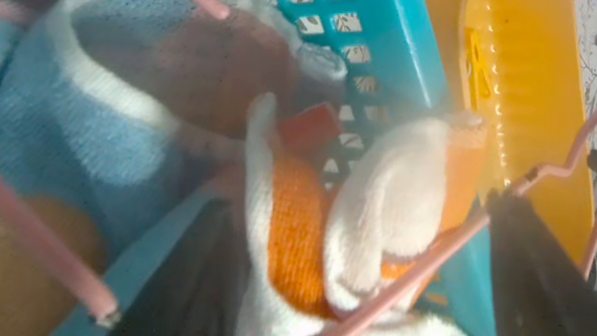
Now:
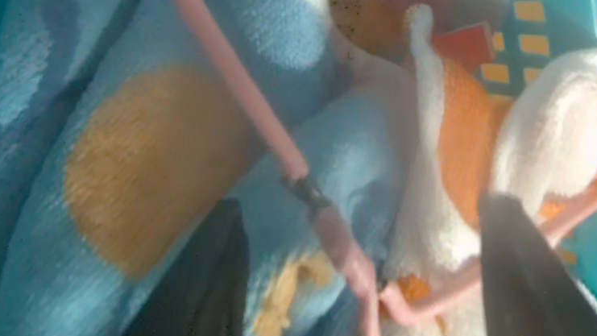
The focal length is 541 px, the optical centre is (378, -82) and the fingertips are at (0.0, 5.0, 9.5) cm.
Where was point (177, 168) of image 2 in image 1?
[16, 302]
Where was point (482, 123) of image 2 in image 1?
[313, 210]
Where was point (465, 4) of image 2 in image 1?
[305, 88]
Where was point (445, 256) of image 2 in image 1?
out of view
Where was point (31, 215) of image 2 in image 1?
out of view
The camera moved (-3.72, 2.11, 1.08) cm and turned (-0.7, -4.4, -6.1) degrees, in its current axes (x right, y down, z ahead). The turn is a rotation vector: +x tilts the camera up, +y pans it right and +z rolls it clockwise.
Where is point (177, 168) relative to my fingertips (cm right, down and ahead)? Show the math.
Same point in image 1: (16, 302)
Lens distortion: small
Corrected for the turn = (16, 302) rotated by (0.7, 4.4, 6.1) degrees = (40, 238)
Disparity in x = 40 - 177 = -137 px
Pixels from centre = 40 - 378 = -338 px
Depth = (focal length · move right - pixels from centre · move ahead) / disparity = (541 · (-3.72) - (-338) · 1.08) / (-137) = (-2012.52 - (-365.04)) / (-137) = -1647.48 / (-137) = 12.0 cm
Right of the camera ≈ -4.4 cm
Down from the camera ≈ 5.2 cm
Offset = (right, down, depth) - fingertips = (-4.4, 5.2, 12.0) - (0.0, 5.0, 9.5) = (-4.4, 0.2, 2.5) cm
Is that point where the fingertips would close? no
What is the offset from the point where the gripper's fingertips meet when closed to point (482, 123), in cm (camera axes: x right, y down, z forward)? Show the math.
Same point in image 1: (313, 210)
Lens distortion: small
Corrected for the turn = (313, 210) rotated by (0.7, 4.4, 6.1) degrees = (325, 193)
Disparity in x = 325 - 482 = -157 px
Pixels from centre = 325 - 378 = -53 px
Depth = (focal length · move right - pixels from centre · move ahead) / disparity = (541 · (-3.72) - (-53) · 1.08) / (-157) = (-2012.52 - (-57.24)) / (-157) = -1955.28 / (-157) = 12.5 cm
Right of the camera ≈ 2.4 cm
Down from the camera ≈ 4.4 cm
Offset = (right, down, depth) - fingertips = (2.4, 4.4, 12.5) - (0.0, 5.0, 9.5) = (2.4, -0.6, 3.0) cm
Is that point where the fingertips would close? no
